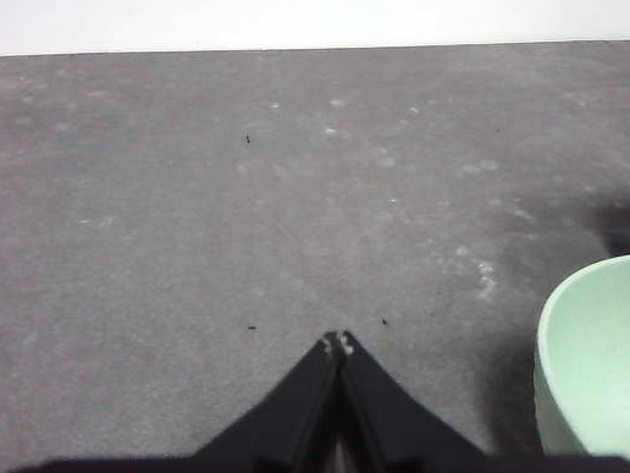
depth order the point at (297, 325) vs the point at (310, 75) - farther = the point at (310, 75)
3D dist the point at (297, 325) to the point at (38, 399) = 13.1 cm
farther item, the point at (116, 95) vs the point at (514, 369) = the point at (116, 95)
